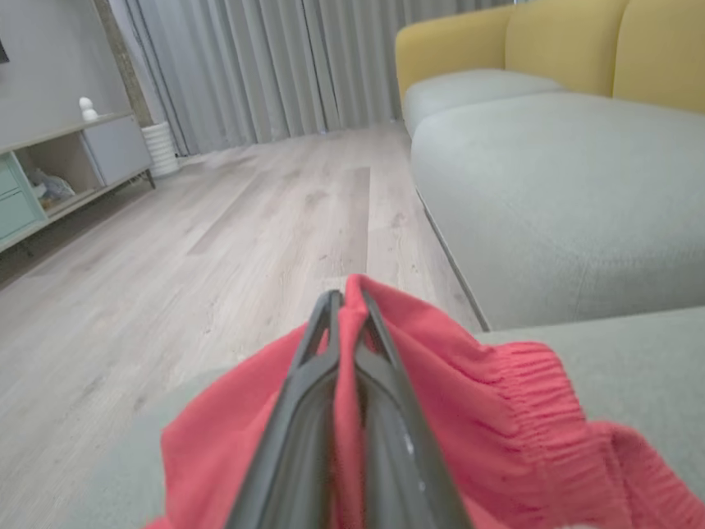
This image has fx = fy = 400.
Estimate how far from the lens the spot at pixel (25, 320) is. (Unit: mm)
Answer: 1307 mm
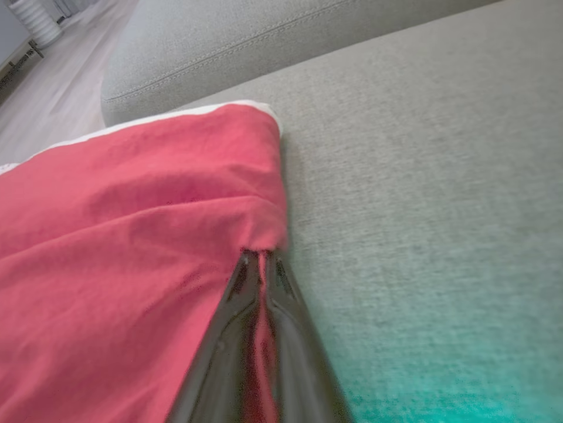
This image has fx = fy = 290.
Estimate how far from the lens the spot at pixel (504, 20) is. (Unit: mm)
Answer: 159 mm
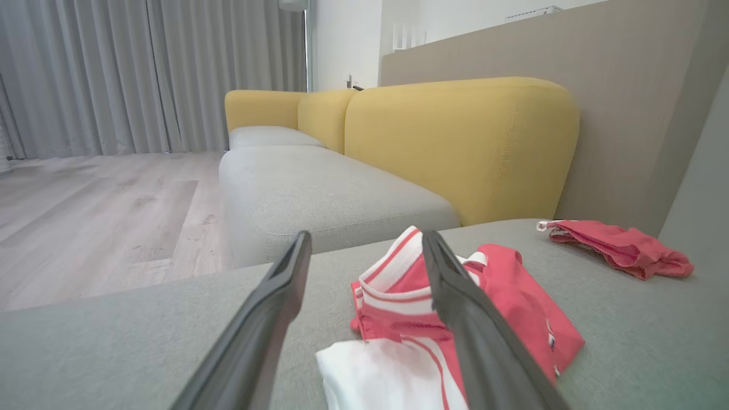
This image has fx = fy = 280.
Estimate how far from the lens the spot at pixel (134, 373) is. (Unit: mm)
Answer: 210 mm
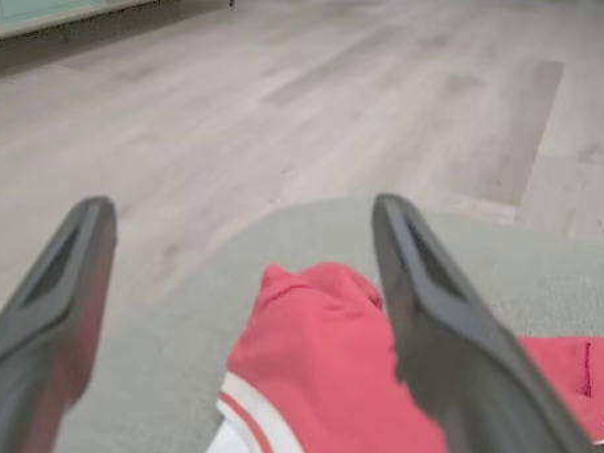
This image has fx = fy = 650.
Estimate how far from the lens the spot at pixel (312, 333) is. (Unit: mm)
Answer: 269 mm
